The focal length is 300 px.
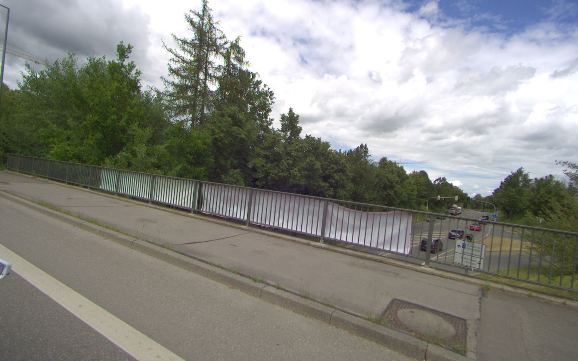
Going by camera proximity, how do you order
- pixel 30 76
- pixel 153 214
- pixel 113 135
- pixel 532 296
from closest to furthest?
pixel 153 214
pixel 113 135
pixel 30 76
pixel 532 296

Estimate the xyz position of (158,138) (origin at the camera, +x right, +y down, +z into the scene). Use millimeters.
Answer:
(-9078, -3298, 20434)

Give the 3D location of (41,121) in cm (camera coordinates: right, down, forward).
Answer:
(-1461, -379, 1741)

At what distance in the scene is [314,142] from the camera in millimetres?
27579

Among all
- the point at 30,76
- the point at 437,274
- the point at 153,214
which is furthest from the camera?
the point at 437,274

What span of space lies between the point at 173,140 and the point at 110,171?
794 cm

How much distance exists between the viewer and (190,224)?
780 cm

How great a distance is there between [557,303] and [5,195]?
27.8 meters

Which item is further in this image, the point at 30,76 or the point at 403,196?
the point at 403,196

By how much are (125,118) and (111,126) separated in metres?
1.66

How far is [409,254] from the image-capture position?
19.0ft

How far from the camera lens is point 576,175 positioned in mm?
8088

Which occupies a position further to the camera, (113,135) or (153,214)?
(113,135)

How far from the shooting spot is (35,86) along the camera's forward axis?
1775cm

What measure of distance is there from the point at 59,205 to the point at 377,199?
43.9 m

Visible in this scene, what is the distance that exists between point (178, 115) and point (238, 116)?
514cm

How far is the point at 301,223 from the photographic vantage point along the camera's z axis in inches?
282

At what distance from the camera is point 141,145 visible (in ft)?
50.7

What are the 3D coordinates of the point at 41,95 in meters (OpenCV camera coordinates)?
(-15.14, -5.43, 18.08)

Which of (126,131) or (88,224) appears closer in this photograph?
(88,224)

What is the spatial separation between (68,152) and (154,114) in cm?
529

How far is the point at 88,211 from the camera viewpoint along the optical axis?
8.10 meters

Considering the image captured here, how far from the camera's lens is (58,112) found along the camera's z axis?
17.4 metres
